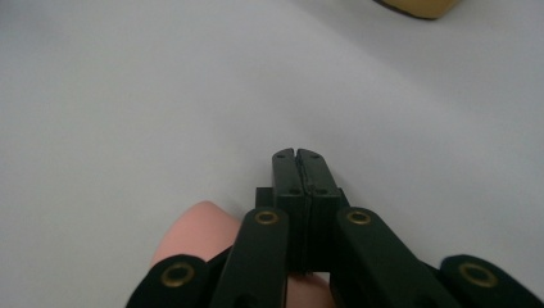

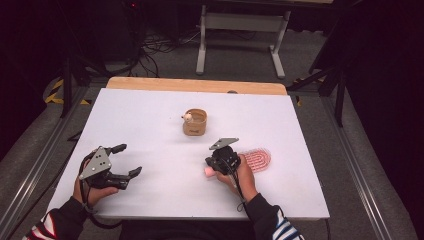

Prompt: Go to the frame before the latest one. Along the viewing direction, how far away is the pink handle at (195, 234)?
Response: About 8.9 cm.

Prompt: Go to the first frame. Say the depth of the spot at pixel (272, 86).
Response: About 13.5 cm.

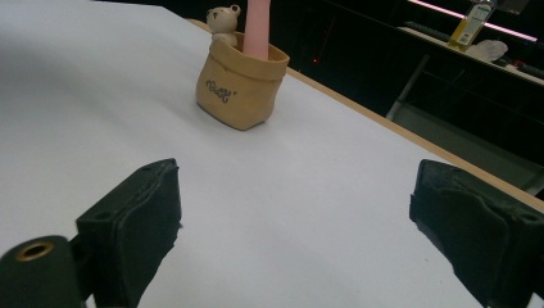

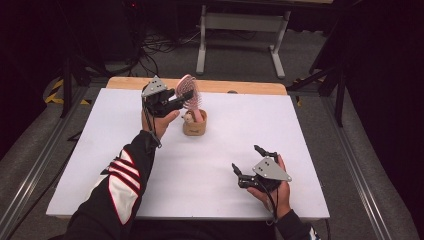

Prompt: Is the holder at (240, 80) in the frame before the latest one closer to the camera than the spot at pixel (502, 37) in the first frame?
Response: No.

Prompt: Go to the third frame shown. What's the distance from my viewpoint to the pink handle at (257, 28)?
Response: About 25.6 cm.

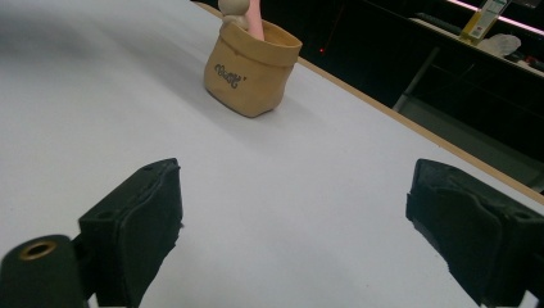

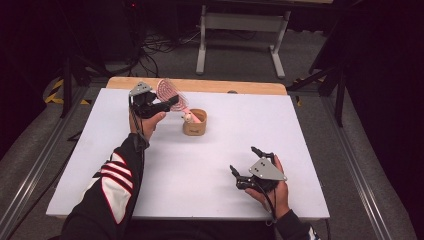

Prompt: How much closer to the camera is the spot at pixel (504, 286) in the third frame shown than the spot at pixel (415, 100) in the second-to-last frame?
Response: 153.7 cm.

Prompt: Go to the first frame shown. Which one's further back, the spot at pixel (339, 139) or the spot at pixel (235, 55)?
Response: The spot at pixel (235, 55).

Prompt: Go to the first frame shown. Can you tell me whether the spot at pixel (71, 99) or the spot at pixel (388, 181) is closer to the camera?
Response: The spot at pixel (388, 181).

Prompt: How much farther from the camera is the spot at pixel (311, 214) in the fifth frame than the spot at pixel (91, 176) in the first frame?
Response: 8.2 cm.

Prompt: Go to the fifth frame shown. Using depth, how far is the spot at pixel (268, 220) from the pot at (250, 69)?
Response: About 13.7 cm.

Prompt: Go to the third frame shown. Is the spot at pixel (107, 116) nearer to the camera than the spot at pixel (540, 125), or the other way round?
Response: The spot at pixel (107, 116).

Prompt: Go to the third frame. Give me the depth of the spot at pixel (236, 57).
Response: About 24.9 cm.

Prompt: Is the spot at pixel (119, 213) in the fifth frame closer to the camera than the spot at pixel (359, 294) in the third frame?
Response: Yes.

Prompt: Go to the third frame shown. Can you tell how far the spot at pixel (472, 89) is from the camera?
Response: About 143.8 cm.

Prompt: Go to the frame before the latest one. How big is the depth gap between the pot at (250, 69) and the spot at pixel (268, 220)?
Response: About 6.4 cm.

